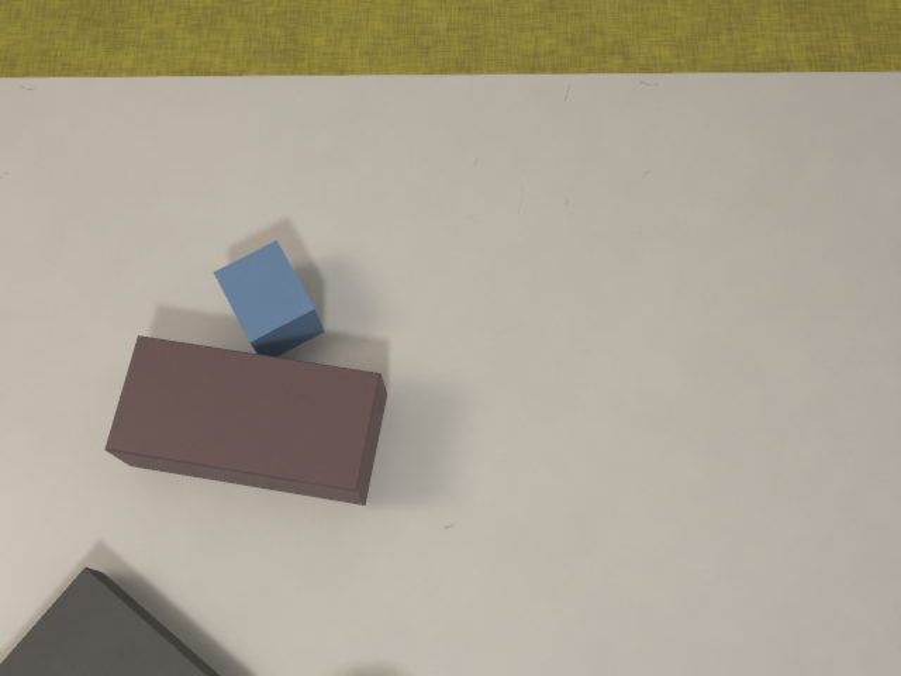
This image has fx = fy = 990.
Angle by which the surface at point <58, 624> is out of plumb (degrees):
90
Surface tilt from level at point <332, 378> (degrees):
0
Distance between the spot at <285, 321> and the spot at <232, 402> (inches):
1.9
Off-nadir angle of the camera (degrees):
20
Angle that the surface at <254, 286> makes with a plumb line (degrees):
90
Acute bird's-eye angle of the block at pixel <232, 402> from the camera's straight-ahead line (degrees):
76
